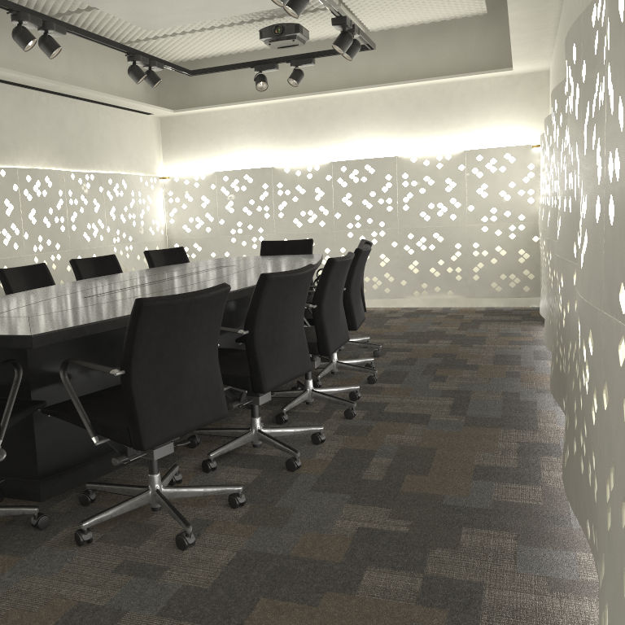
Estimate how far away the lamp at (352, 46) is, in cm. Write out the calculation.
Edge pixels: (353, 26), (348, 60)
Physical span ≈ 21.1 cm
Apparent span = sqrt((353 - 348)^2 + (60 - 26)^2) = 34 px
Focal length ≈ 720 px
Depth = focal length * physical span / apparent span = 720 * 21.1 / 34 = 446.8 cm
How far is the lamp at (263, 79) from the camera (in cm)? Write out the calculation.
Edge pixels: (262, 64), (262, 91)
Physical span ≈ 20.6 cm
Apparent span = 91 - 64 = 27 px
Depth = focal length * physical span / apparent span = 720 * 20.6 / 27 = 549.3 cm
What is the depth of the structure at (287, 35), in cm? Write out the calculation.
Edge pixels: (260, 39), (308, 31)
Physical span ≈ 38.3 cm
Apparent span = sqrt((308 - 260)^2 + (39 - 31)^2) = 49 px
Depth = focal length * physical span / apparent span = 720 * 38.3 / 49 = 562.8 cm
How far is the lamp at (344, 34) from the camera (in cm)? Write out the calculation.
Edge pixels: (342, 15), (343, 54)
Physical span ≈ 23.1 cm
Apparent span = sqrt((343 - 342)^2 + (54 - 15)^2) = 39 px
Depth = focal length * physical span / apparent span = 720 * 23.1 / 39 = 426.5 cm
